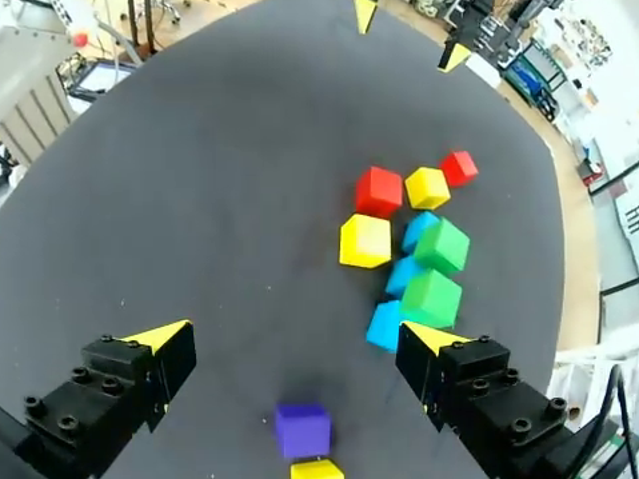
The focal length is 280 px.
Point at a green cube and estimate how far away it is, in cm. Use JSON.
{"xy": [432, 295], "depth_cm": 16.4}
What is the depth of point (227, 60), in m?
0.270
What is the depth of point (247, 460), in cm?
14.4
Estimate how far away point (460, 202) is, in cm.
28.7
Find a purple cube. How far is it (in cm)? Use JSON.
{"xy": [302, 423], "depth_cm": 14.1}
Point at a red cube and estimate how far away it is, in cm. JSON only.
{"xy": [379, 188], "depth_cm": 22.0}
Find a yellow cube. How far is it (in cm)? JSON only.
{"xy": [426, 186], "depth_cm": 24.1}
